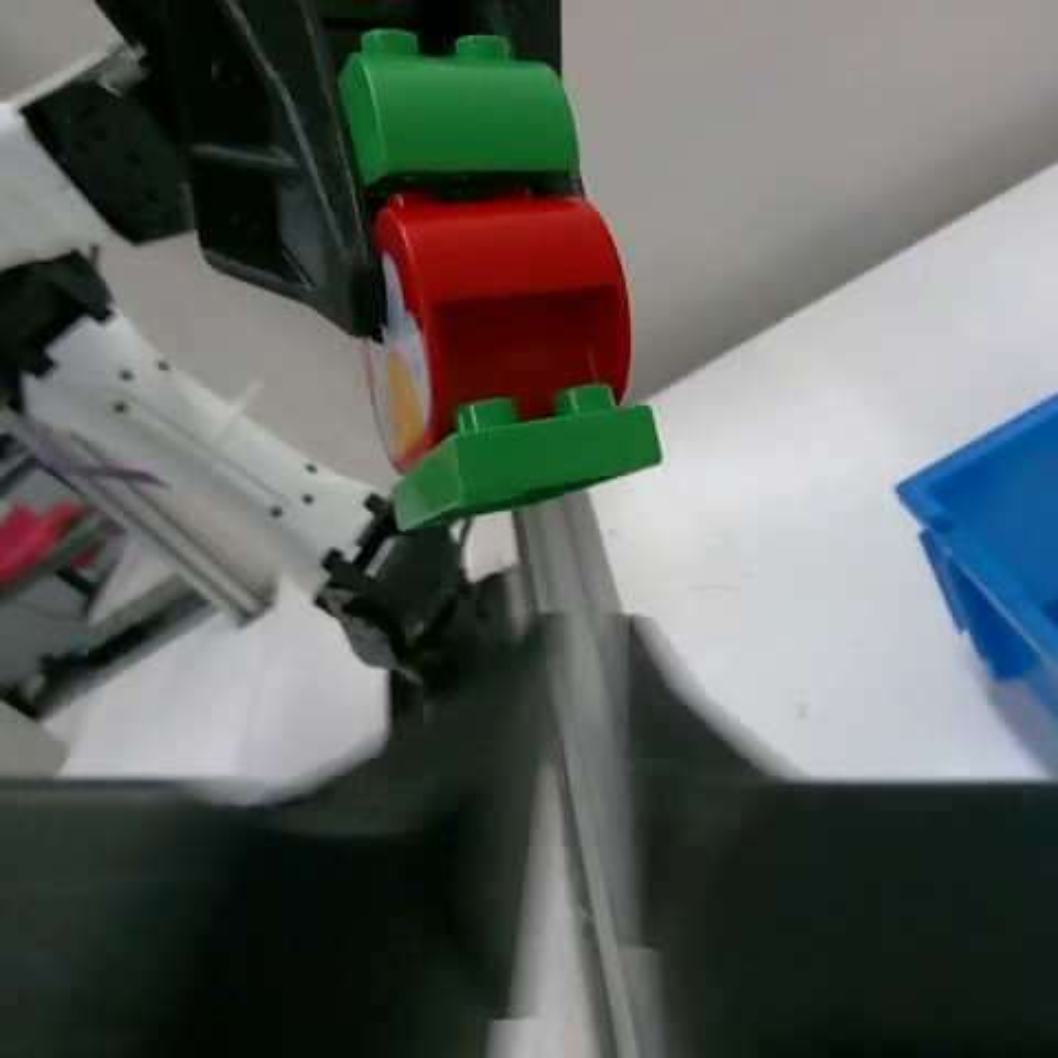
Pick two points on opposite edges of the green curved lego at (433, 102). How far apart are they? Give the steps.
True size ≈ 3.5 cm
Edge pixels: (345, 107), (565, 97)
Size in pixels = √((565 - 345)² + (107 - 97)²) = 220 px
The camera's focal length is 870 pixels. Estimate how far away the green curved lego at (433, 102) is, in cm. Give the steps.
Depth = focal length × true size / size in pixels = 870 × 3.5 / 220 = 13.8 cm
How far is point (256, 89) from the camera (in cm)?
18.3
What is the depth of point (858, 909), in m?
0.031
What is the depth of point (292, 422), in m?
0.802
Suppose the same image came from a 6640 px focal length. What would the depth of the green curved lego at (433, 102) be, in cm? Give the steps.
Depth = focal length × true size / size in pixels = 6640 × 3.5 / 220 = 105.6 cm
